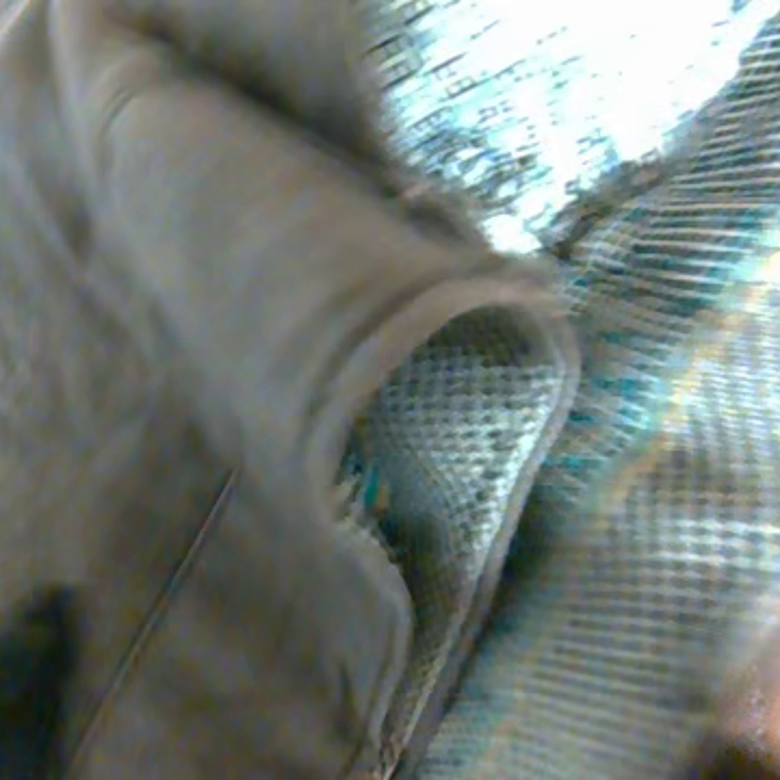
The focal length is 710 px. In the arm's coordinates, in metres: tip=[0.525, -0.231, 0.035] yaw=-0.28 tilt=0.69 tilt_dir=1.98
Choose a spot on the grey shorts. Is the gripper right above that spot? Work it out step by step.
Grey shorts: pixel (50, 391)
Going straight down, the gripper lands at: (321, 635)
Error right in the image ~ -0.047 m
Error up in the image ~ 0.036 m
Image right, in the arm's axes = (cos(yaw), sin(yaw)) = (cos(-0.28), sin(-0.28)) = (0.961, -0.276)
Image up, in the arm's axes = (-sin(yaw), cos(yaw)) = (0.276, 0.961)
Move = error right * image right + error up * image up = -0.047 * (0.961, -0.276) + 0.036 * (0.276, 0.961) = (-0.035, 0.048) m
New position = tip + move = (0.525, -0.231) + (-0.035, 0.048) = (0.490, -0.183) m
Distance to move = sqrt((-0.035)**2 + 0.048**2) = 0.059 m
Lined up (within 0.02 m)? 0.059 >= 0.02, so no
